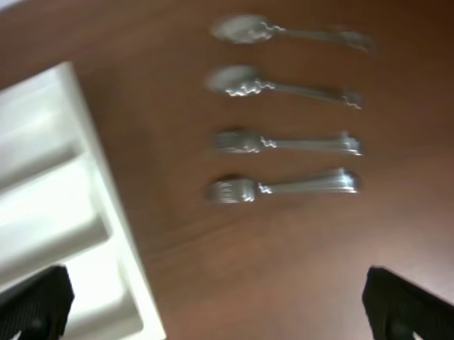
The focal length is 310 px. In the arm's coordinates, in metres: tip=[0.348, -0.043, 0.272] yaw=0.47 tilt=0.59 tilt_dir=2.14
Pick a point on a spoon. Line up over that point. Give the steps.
Spoon: pixel (236, 80)
Where the gripper would land: (230, 234)
Gap right in the picture ≈ 0.009 m
Gap up in the picture ≈ 0.195 m
Picture right, in the arm's axes = (cos(yaw), sin(yaw)) = (cos(0.47), sin(0.47)) = (0.892, 0.453)
Picture up, in the arm's axes = (-sin(yaw), cos(yaw)) = (-0.453, 0.892)
Move = gap right * picture right + gap up * picture up = 0.009 * (0.892, 0.453) + 0.195 * (-0.453, 0.892) = (-0.080, 0.178) m
Goal = tip + move = (0.348, -0.043) + (-0.080, 0.178) = (0.268, 0.135) m
Distance to move = sqrt((-0.080)^2 + 0.178^2) = 0.195 m
Lined up already (within 0.02 m)? 0.195 >= 0.02, so no
